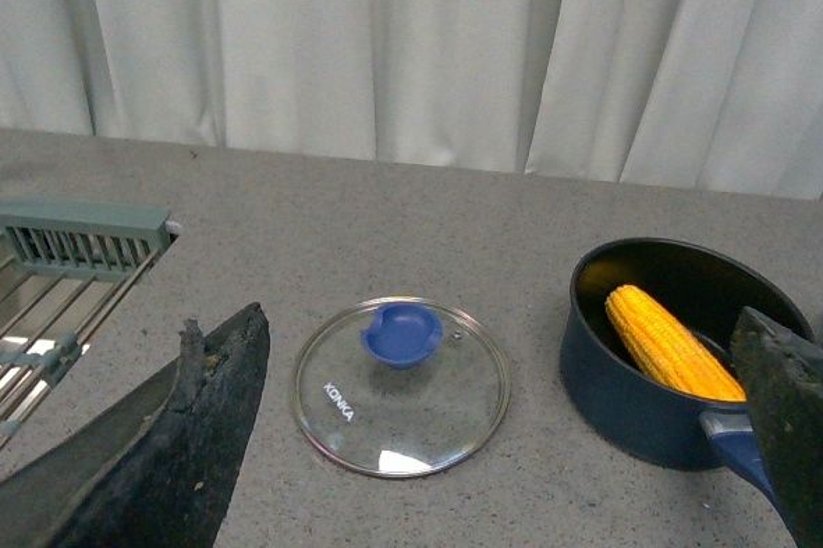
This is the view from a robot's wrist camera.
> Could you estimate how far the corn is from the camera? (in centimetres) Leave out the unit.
39.6
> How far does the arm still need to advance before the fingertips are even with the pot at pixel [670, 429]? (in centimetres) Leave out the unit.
16.6
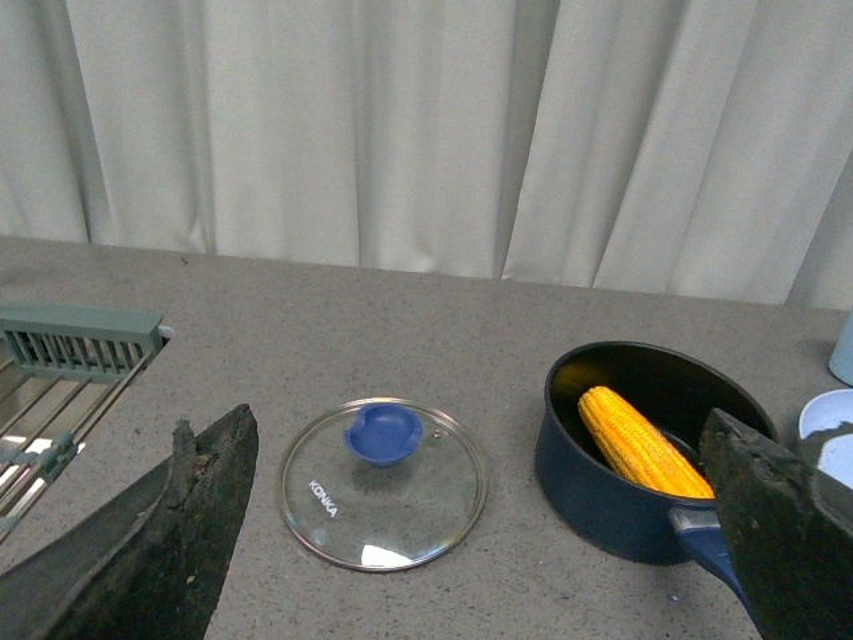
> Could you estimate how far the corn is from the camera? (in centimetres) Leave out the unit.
39.5
